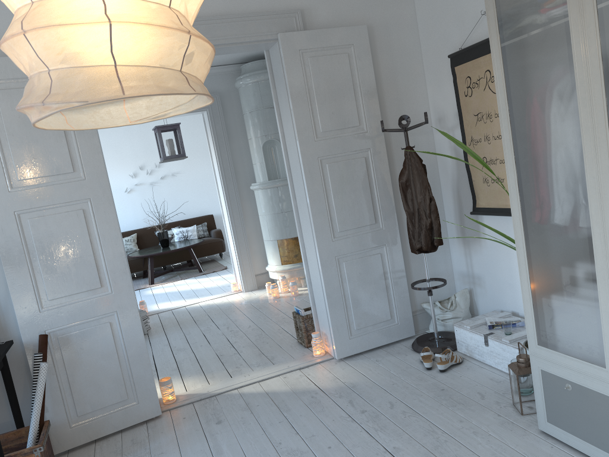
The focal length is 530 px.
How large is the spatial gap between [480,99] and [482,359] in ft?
5.57

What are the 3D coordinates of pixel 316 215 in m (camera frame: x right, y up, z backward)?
(0.09, 0.16, -3.73)

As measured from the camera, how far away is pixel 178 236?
32.2 ft

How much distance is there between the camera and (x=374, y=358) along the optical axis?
150 inches

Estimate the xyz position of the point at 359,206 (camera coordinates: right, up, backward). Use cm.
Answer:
(40, 23, -383)

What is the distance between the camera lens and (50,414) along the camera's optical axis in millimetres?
3147

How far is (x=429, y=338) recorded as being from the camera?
389 cm

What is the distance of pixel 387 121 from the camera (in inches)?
156

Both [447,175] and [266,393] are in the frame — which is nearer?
[266,393]

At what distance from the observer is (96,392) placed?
3266mm

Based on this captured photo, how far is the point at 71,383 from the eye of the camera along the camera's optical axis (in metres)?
3.20

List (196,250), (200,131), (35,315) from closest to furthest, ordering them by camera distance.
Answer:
(35,315) → (196,250) → (200,131)

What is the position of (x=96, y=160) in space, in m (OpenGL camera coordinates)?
(-1.27, 0.47, -3.22)

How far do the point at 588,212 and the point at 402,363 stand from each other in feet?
6.70

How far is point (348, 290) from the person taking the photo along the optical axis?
12.6 feet

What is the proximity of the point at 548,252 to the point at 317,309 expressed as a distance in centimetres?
210

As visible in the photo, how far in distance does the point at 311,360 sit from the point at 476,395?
133 cm

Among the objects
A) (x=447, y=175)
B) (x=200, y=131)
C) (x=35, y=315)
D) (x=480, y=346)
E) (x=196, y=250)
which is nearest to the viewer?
(x=35, y=315)

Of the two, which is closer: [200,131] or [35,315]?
[35,315]

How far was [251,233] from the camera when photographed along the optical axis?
678cm

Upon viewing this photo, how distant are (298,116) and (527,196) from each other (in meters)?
2.35

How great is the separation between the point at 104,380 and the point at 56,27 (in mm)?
2951

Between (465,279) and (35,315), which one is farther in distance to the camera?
(465,279)
